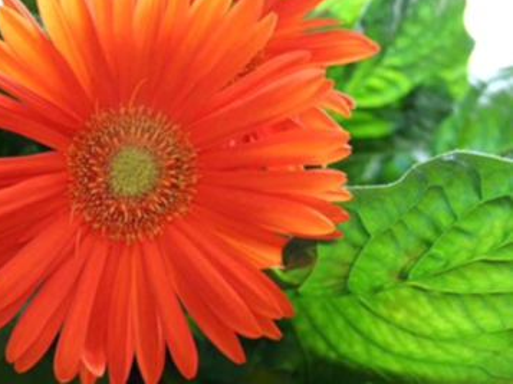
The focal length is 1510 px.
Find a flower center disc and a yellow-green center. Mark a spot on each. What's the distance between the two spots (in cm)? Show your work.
Flower center disc: at (131, 173), depth: about 34.4 cm
Yellow-green center: at (132, 171), depth: about 34.5 cm
Offset in the image plane: about 0.0 cm
Depth offset = 34.5 - 34.4 = 0.1 cm
Distance = sqrt(offset in the image plane^2 + depth offset^2) = sqrt(0.0^2 + 0.1^2) = 0.1 cm
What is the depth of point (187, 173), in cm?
33.3
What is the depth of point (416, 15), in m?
0.399
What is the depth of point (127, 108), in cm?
32.9
